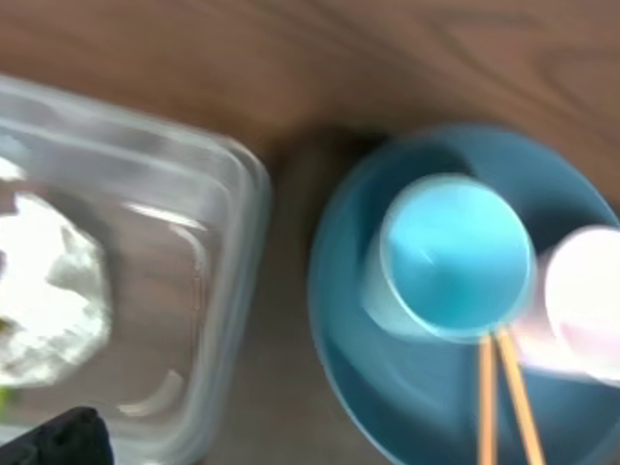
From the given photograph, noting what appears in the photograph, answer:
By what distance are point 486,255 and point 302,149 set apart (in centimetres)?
13.7

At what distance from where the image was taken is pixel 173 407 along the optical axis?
1.023 feet

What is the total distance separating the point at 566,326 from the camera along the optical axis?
276 millimetres

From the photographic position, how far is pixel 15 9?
359mm

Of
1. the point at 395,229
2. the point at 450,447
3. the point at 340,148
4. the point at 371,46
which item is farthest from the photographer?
the point at 371,46

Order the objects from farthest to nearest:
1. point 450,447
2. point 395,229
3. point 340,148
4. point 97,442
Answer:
point 340,148, point 450,447, point 395,229, point 97,442

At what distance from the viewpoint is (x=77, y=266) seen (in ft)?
0.97

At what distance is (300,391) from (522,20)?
316mm

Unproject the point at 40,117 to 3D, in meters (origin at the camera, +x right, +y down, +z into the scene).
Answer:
(-0.108, -0.047, 0.255)

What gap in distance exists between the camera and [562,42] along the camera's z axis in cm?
43.2

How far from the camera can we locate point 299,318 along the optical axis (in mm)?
338

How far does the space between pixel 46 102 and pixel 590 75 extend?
14.70 inches

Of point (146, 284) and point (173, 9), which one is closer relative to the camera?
point (146, 284)

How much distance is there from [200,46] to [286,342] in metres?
0.19

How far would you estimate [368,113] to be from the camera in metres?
0.38

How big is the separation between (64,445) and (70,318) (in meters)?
0.20

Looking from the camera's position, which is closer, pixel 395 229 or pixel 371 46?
pixel 395 229

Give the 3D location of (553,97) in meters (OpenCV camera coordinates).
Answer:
(0.180, -0.100, 0.417)

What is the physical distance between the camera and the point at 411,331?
286 millimetres

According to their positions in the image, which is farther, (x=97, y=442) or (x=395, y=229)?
(x=395, y=229)

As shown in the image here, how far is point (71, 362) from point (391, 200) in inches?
7.25

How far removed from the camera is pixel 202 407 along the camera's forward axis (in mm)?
228

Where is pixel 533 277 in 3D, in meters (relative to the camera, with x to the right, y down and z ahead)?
(0.108, 0.022, 0.275)
